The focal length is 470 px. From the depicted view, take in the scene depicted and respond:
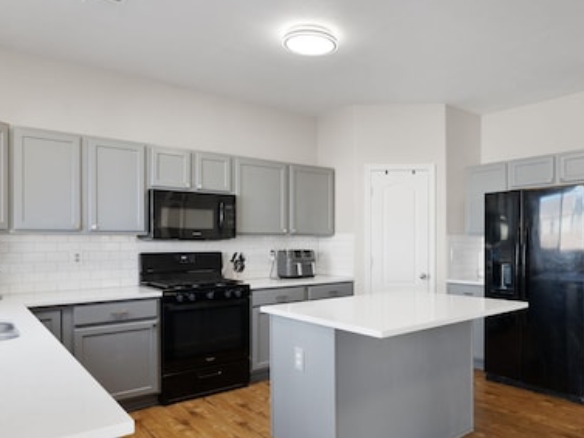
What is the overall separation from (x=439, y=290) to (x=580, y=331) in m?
1.50

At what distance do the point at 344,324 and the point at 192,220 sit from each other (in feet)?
8.22

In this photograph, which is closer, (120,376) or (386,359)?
(386,359)

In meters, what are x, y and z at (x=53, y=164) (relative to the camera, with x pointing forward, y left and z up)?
(3.81, 1.71, 0.38)

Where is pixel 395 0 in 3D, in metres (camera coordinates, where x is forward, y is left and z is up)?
(2.84, -0.63, 1.30)

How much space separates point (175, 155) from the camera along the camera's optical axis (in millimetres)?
4304

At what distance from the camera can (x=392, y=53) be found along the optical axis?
3.60 m

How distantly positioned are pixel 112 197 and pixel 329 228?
2143 millimetres

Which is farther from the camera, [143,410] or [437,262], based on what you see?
[437,262]

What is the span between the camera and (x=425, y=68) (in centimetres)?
386

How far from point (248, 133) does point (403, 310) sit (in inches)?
121

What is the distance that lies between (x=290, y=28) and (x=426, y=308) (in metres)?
2.07

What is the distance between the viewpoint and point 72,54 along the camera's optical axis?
3973 mm

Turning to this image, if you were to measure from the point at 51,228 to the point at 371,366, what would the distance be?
2620 mm

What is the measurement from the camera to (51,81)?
408 centimetres

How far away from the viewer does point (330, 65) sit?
3924 millimetres

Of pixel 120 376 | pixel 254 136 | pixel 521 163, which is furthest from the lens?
pixel 254 136

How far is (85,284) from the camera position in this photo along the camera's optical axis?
4.14m

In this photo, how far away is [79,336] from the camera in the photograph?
3.47m

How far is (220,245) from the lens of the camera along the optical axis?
4.79m

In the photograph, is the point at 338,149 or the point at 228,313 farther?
the point at 338,149

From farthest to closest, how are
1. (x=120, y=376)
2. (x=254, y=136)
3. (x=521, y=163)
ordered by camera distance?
(x=254, y=136) > (x=521, y=163) > (x=120, y=376)

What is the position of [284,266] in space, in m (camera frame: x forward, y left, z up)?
(4.85, 0.06, -0.50)
